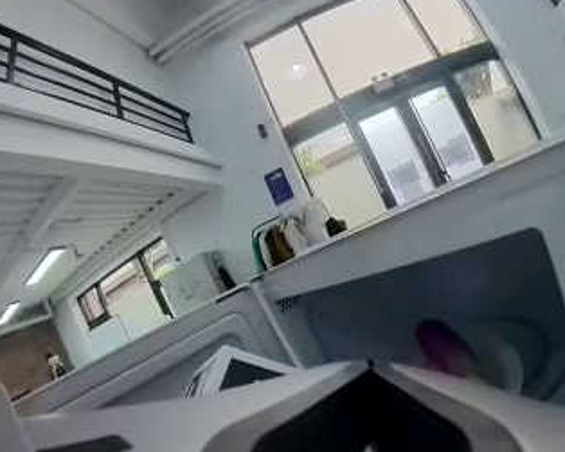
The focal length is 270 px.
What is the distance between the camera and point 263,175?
3.82 metres

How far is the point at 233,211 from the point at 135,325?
2862mm

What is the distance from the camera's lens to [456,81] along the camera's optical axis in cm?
305.6

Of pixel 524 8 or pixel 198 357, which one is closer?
pixel 198 357

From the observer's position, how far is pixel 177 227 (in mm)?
4322

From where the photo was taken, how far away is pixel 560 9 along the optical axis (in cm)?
193.1

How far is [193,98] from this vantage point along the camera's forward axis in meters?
4.20

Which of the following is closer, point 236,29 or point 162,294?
point 236,29

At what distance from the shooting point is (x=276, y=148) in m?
3.77

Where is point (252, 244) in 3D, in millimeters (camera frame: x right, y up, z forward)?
(-373, -223, 3531)

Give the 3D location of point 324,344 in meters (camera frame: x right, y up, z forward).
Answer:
(0.047, -0.150, 0.328)

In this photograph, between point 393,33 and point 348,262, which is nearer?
point 348,262

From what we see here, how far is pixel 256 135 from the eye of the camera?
3.86m

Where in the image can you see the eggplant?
(443, 344)

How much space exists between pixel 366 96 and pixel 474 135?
5.353 ft

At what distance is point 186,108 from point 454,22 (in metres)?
4.29

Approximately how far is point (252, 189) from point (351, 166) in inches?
54.73

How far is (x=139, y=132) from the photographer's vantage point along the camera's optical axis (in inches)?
112.21
